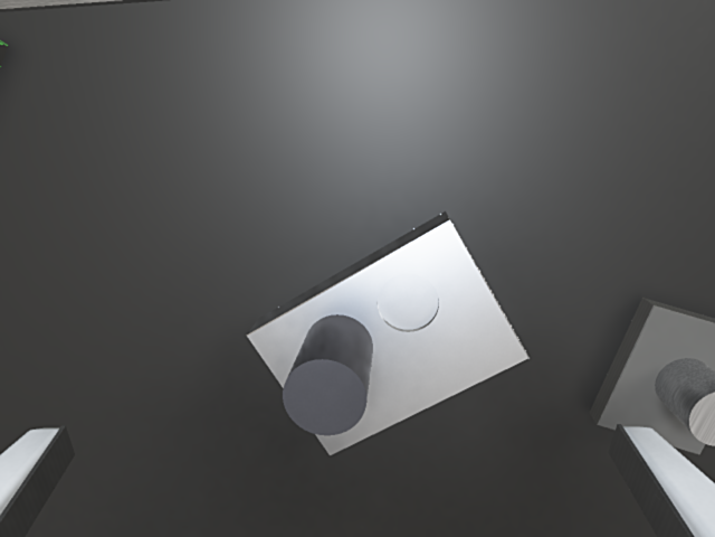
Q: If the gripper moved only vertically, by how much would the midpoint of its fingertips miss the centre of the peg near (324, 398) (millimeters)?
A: ~54mm
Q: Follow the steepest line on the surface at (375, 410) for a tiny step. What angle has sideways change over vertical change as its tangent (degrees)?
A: ~90°
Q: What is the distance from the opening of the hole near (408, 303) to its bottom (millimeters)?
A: ~3mm
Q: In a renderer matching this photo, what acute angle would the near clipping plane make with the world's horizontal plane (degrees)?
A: ~16°
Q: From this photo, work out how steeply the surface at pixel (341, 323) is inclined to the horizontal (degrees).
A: ~90°
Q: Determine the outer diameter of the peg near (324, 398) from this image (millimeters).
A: ~35mm
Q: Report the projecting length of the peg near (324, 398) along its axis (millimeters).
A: ~51mm
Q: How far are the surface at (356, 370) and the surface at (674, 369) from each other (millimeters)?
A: ~164mm
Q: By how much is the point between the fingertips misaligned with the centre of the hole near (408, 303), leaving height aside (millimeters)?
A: ~30mm
